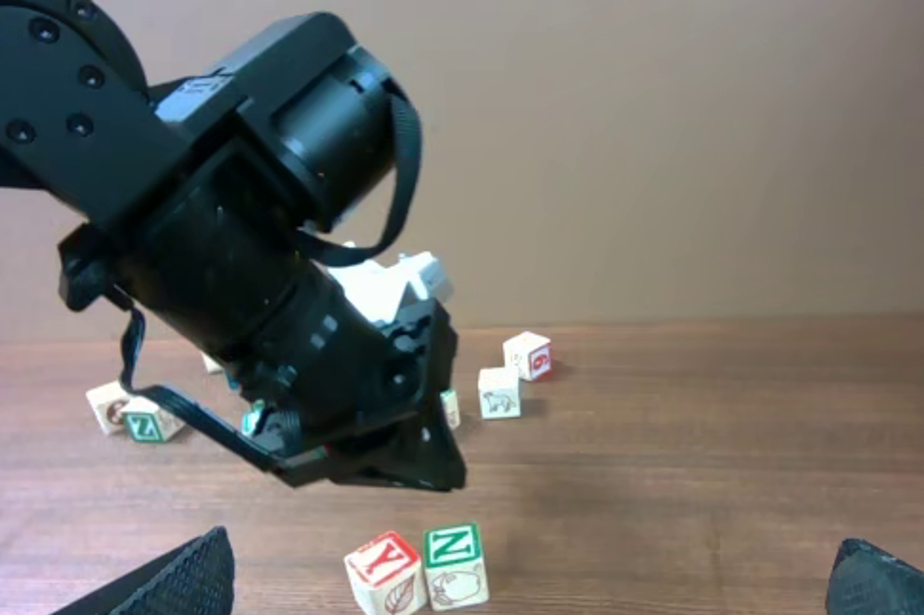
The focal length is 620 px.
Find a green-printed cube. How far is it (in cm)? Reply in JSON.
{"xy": [454, 560], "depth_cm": 31.8}
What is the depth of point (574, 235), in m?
0.61
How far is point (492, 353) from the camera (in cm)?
59.7
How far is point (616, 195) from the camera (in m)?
0.59
